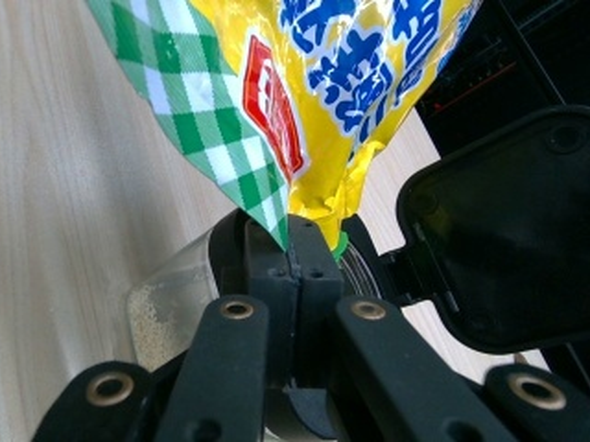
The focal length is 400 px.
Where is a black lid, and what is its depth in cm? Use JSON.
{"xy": [515, 210], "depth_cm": 14.0}
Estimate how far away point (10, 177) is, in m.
0.165
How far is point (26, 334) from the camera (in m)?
0.144
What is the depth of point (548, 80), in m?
0.969
